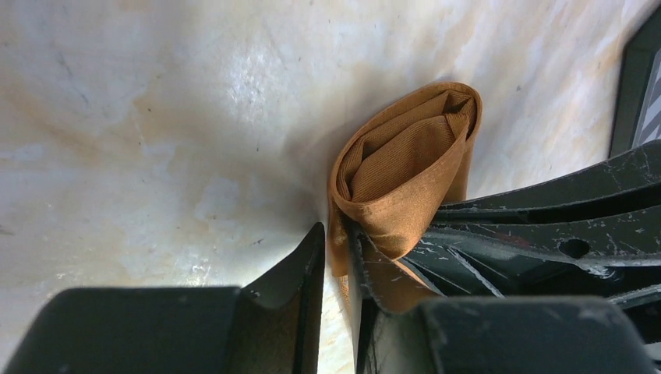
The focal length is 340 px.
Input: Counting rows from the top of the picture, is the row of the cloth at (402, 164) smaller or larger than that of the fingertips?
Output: Smaller.
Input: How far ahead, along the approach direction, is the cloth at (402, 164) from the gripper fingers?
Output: Around 1.4 cm.
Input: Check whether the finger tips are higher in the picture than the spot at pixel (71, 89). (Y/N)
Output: N.
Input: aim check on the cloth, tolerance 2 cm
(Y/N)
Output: N.
